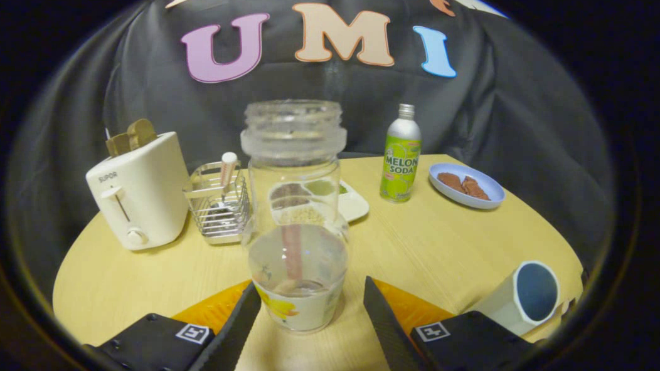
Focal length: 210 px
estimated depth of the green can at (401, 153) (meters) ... 0.322
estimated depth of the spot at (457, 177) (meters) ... 0.451
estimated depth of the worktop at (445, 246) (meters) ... 0.256
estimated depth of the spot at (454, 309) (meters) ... 0.154
